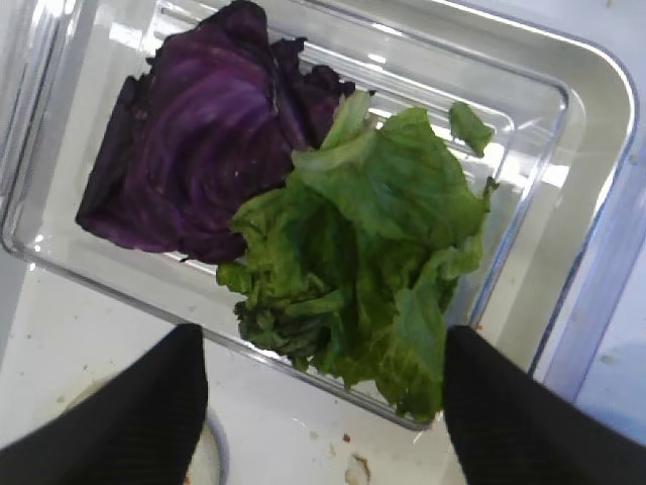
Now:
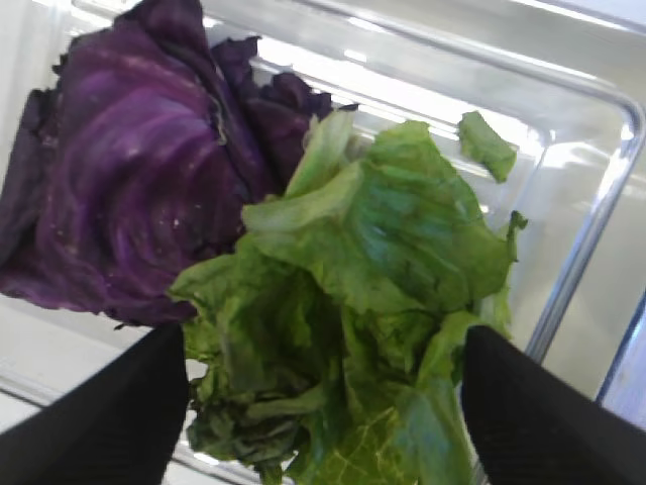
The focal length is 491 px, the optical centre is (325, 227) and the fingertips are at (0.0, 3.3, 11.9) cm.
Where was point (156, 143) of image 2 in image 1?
[227, 112]
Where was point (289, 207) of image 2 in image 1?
[323, 156]
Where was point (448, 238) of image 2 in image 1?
[439, 198]
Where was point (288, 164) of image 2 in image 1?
[321, 132]
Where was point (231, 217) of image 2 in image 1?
[278, 170]
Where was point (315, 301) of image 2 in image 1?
[338, 232]
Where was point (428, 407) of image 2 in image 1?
[418, 311]
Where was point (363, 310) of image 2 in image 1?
[373, 232]
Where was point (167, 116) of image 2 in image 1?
[237, 92]
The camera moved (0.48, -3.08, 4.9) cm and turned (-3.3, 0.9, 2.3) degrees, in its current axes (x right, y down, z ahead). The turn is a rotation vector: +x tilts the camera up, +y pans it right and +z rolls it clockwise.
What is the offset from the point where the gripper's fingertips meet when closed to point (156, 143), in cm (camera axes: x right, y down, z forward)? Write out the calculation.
In image 1: (227, 112)
Lens distortion: small
Without the rotation = (227, 112) rotated by (3.3, -0.9, -2.3) degrees = (212, 86)
Disparity in y = 86 − 143 = -57 px
Pixels from centre = 86 − 227 = -141 px
Depth = (focal length × move down − pixels from centre × move ahead) / disparity = (491 × (-3.08) − (-141) × 4.9) / (-57) = (-1512.28 − (-690.9)) / (-57) = -821.38 / (-57) = 14.4 cm
Right of the camera = (x − centre x) × depth / focal length = (156 − 325) × 14.4 / 491 = -5.0 cm
Down from the camera = (y − centre y) × depth / focal length = (143 − 227) × 14.4 / 491 = -2.5 cm
Offset = (right, down, depth) − fingertips = (-5.0, -2.5, 14.4) − (0.0, 3.3, 11.9) = (-5.0, -5.8, 2.5) cm
Would the fingertips close on that exact spot? no
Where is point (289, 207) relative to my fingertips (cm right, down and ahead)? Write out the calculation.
In image 1: (323, 156)
Lens distortion: small
Without the rotation = (323, 156) rotated by (3.3, -0.9, -2.3) degrees = (312, 127)
Disparity in y = 127 − 207 = -80 px
Pixels from centre = 127 − 227 = -100 px
Depth = (focal length × move down − pixels from centre × move ahead) / disparity = (491 × (-3.08) − (-100) × 4.9) / (-80) = (-1512.28 − (-490)) / (-80) = -1022.28 / (-80) = 12.8 cm
Right of the camera = (x − centre x) × depth / focal length = (289 − 325) × 12.8 / 491 = -0.9 cm
Down from the camera = (y − centre y) × depth / focal length = (207 − 227) × 12.8 / 491 = -0.5 cm
Offset = (right, down, depth) − fingertips = (-0.9, -0.5, 12.8) − (0.0, 3.3, 11.9) = (-0.9, -3.8, 0.9) cm
Would the fingertips close on that exact spot? no
